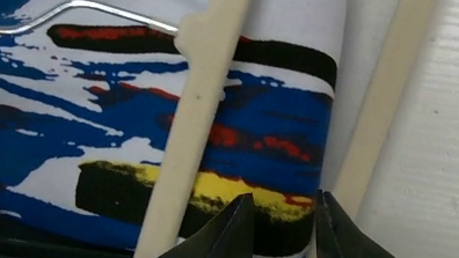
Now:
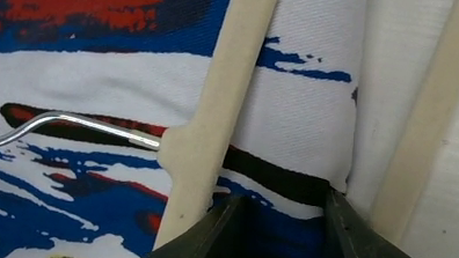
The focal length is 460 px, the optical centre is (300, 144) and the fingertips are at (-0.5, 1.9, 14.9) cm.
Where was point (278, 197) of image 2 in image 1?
[288, 73]
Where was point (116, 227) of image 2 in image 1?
[141, 130]
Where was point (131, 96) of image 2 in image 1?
[160, 0]
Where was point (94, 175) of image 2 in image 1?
[123, 85]
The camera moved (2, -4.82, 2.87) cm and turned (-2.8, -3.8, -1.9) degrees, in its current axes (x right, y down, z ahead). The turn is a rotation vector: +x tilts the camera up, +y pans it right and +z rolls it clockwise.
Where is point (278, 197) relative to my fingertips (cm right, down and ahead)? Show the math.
Match in image 1: (288, 73)
Lens distortion: small
Without the rotation = (288, 73) rotated by (2.8, 3.8, 1.9) degrees = (321, 50)
Parallax in y = 50 - 197 = -147 px
Pixels from centre = 50 - 144 = -94 px
Depth = (focal length · move down - pixels from centre · move ahead) / parallax = (460 · (-4.82) - (-94) · 2.87) / (-147) = (-2217.2 - (-269.78)) / (-147) = -1947.42 / (-147) = 13.2 cm
Right of the camera = (x - centre x) · depth / focal length = (278 - 300) · 13.2 / 460 = -0.6 cm
Down from the camera = (y - centre y) · depth / focal length = (197 - 144) · 13.2 / 460 = 1.5 cm
Offset = (right, down, depth) - fingertips = (-0.6, 1.5, 13.2) - (-0.5, 1.9, 14.9) = (-0.1, -0.4, -1.7) cm
Would closing now pinch that exact spot? maybe
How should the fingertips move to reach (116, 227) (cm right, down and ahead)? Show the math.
Match in image 1: (141, 130)
Lens distortion: small
Without the rotation = (141, 130) rotated by (2.8, 3.8, 1.9) degrees = (175, 103)
Parallax in y = 103 - 227 = -124 px
Pixels from centre = 103 - 144 = -41 px
Depth = (focal length · move down - pixels from centre · move ahead) / parallax = (460 · (-4.82) - (-41) · 2.87) / (-124) = (-2217.2 - (-117.67)) / (-124) = -2099.53 / (-124) = 16.9 cm
Right of the camera = (x - centre x) · depth / focal length = (116 - 300) · 16.9 / 460 = -6.8 cm
Down from the camera = (y - centre y) · depth / focal length = (227 - 144) · 16.9 / 460 = 3.0 cm
Offset = (right, down, depth) - fingertips = (-6.8, 3.0, 16.9) - (-0.5, 1.9, 14.9) = (-6.3, 1.1, 2.0) cm
Would closing now pinch that exact spot? no
